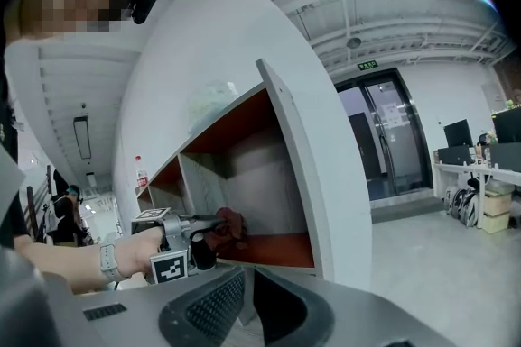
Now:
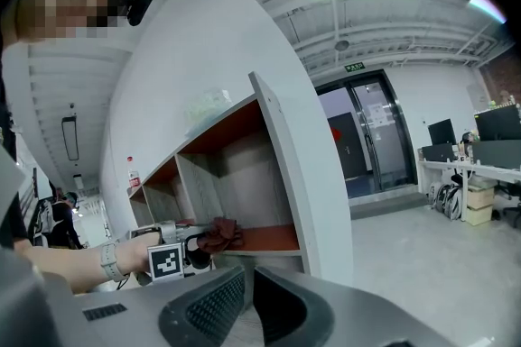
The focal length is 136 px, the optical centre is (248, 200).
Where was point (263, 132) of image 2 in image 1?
[274, 128]
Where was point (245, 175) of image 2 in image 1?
[254, 176]
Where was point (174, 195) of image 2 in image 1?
[181, 196]
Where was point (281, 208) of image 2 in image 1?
[293, 214]
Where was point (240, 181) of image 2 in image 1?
[249, 183]
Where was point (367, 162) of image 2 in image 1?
[381, 164]
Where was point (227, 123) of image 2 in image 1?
[232, 118]
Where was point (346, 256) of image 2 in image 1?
[363, 269]
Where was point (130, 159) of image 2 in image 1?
[138, 158]
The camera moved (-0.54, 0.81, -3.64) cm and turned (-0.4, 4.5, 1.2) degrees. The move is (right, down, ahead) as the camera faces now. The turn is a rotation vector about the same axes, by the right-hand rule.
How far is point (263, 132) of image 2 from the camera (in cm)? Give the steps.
In image 1: (274, 128)
Lens distortion: too large to triangulate
Depth by eye ≈ 33.7 cm
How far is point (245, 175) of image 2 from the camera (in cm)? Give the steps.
In image 1: (254, 176)
Lens distortion: small
Without the rotation = (254, 176) rotated by (0.4, -4.5, -1.2) degrees = (243, 175)
Shift in x = 243 − 245 = -2 px, too small to triangulate
Depth by eye ≈ 39.7 cm
